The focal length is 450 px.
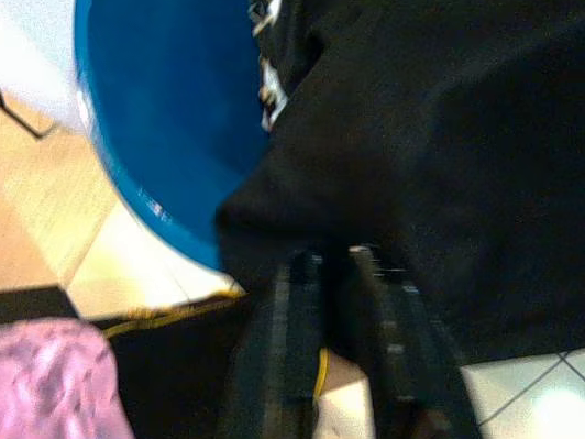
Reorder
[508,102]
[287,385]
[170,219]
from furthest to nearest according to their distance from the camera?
[170,219] > [508,102] > [287,385]

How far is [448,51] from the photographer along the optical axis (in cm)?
9.9

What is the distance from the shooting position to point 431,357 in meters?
0.07

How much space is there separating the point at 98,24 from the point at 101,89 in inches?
1.49

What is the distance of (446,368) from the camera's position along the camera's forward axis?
72 mm

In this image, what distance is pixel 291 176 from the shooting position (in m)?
0.12

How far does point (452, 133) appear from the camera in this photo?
0.319ft

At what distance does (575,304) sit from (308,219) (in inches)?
3.01

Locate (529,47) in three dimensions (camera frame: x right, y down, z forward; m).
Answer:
(0.051, -0.037, 0.093)

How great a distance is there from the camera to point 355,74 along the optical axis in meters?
0.11

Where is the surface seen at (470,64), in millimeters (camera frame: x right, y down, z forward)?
(39, -34, 95)

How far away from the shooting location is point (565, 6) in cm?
9.1

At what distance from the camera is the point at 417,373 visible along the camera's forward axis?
71mm

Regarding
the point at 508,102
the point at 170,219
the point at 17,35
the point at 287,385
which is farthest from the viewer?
the point at 17,35

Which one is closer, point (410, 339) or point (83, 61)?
point (410, 339)

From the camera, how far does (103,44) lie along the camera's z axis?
21.9 centimetres

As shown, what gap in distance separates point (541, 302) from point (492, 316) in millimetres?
14

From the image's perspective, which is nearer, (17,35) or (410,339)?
(410,339)

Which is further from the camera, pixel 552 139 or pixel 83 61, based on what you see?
pixel 83 61

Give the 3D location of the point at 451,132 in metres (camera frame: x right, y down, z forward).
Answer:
(0.035, -0.019, 0.097)

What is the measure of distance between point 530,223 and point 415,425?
65 millimetres

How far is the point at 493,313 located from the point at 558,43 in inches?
2.66

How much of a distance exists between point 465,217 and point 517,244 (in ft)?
0.06
